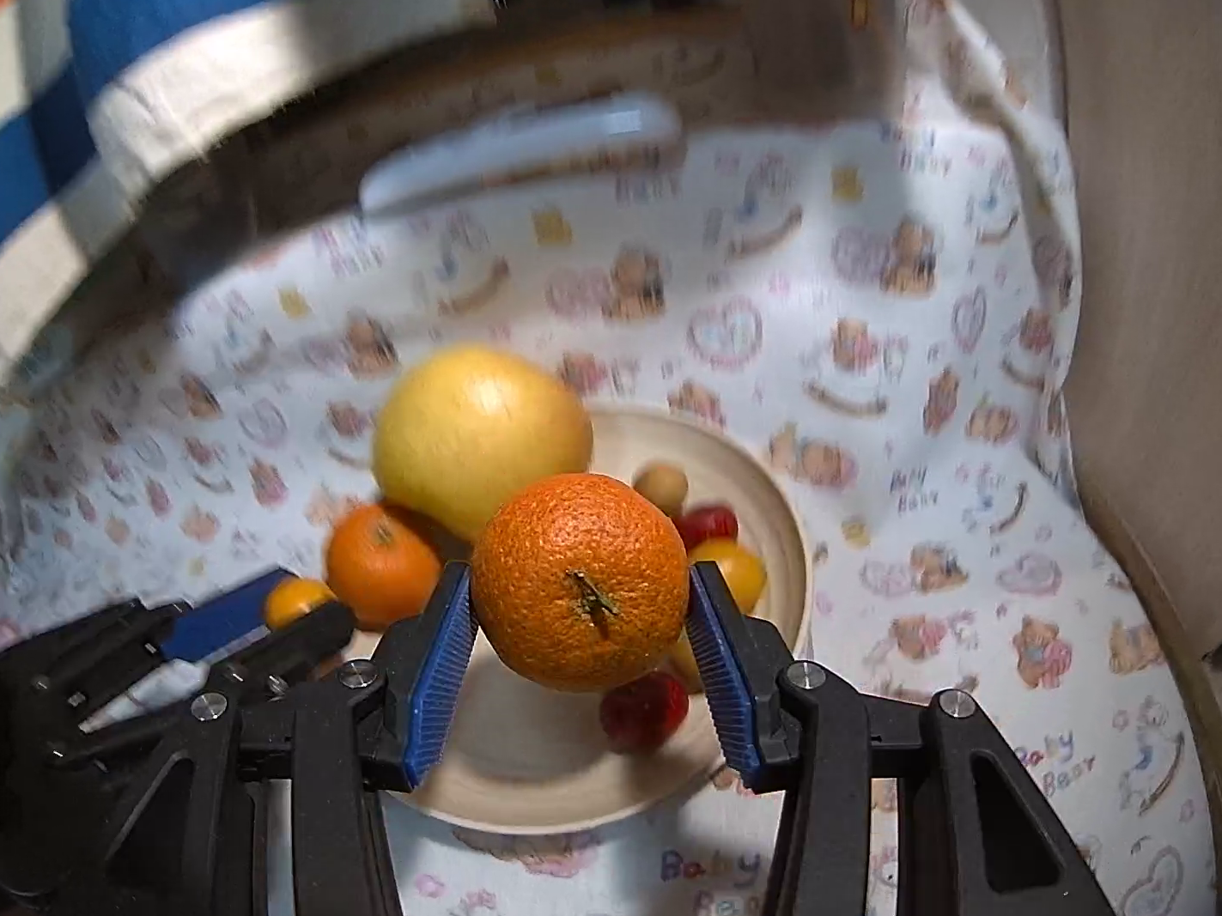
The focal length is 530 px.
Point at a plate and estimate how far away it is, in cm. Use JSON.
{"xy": [526, 758], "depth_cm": 15.3}
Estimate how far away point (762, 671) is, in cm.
7.9
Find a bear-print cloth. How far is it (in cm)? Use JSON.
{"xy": [860, 300], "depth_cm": 21.0}
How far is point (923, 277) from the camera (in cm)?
19.7
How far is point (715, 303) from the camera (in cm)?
23.1
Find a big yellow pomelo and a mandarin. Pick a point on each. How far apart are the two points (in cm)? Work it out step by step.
Big yellow pomelo: at (474, 425), depth ~ 17.8 cm
Mandarin: at (579, 572), depth ~ 10.1 cm
Offset across the image ~ 4.7 cm
Depth offset = 17.8 - 10.1 = 7.7 cm
Straight-line distance = sqrt(offset across the image**2 + depth offset**2) = sqrt(4.7**2 + 7.7**2) = 9.0 cm
